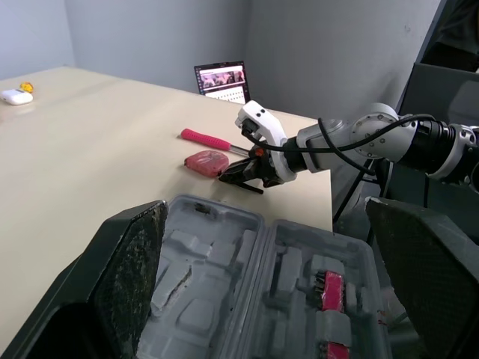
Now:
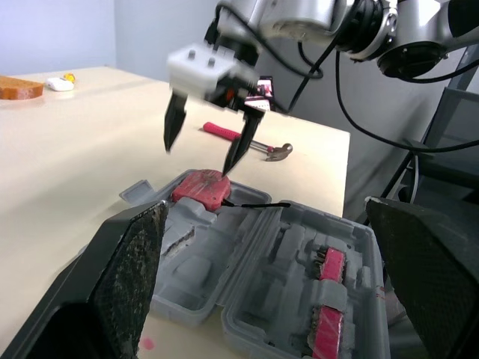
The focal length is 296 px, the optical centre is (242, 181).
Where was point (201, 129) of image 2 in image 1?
[179, 136]
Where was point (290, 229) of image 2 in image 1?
[287, 253]
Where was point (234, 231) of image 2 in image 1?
[232, 263]
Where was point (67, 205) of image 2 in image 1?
[51, 254]
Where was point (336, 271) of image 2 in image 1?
[337, 298]
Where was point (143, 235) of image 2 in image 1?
on the gripper
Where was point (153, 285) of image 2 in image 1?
on the gripper
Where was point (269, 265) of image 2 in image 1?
[271, 298]
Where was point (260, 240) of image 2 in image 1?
[259, 271]
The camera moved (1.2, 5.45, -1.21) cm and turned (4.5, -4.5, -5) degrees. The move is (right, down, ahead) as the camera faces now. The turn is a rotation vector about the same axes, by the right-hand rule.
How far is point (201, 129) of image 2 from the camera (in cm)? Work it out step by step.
Same point in image 1: (179, 136)
Lens distortion: small
Without the rotation = (179, 136) rotated by (-4.5, 4.5, 5) degrees = (206, 156)
Parallax in y = 156 - 129 = 27 px
Pixels from centre = 156 - 181 = -25 px
Depth = (focal length × move down - pixels from centre × move ahead) / parallax = (296 × 5.45 - (-25) × (-1.21)) / 27 = (1613.2 - 30.25) / 27 = 1582.95 / 27 = 58.6 cm
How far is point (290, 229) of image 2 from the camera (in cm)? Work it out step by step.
Same point in image 1: (287, 253)
Lens distortion: small
Without the rotation = (287, 253) rotated by (-4.5, 4.5, 5) degrees = (305, 284)
Parallax in y = 284 - 229 = 55 px
Pixels from centre = 284 - 181 = 103 px
Depth = (focal length × move down - pixels from centre × move ahead) / parallax = (296 × 5.45 - 103 × (-1.21)) / 55 = (1613.2 - (-124.63)) / 55 = 1737.83 / 55 = 31.6 cm
